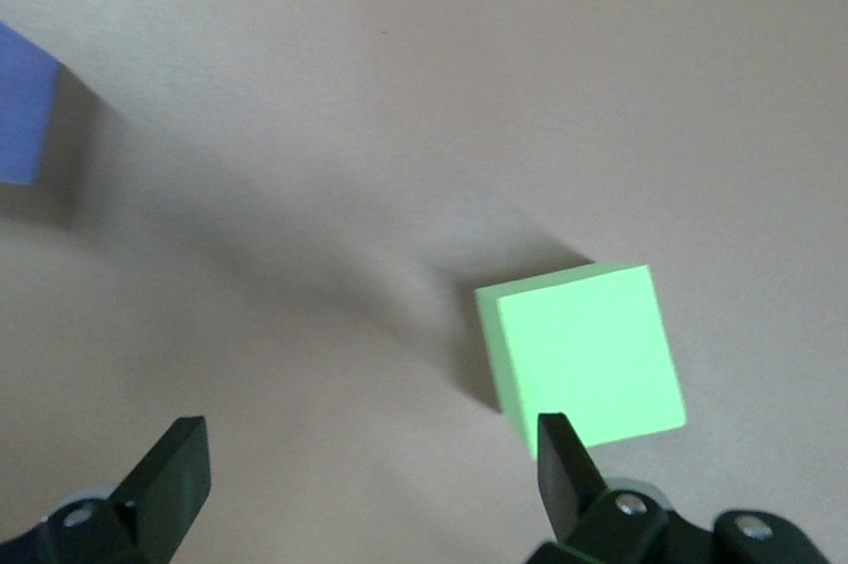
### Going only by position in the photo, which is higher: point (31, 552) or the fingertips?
the fingertips

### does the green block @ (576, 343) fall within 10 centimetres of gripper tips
yep

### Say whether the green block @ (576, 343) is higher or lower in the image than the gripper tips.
higher

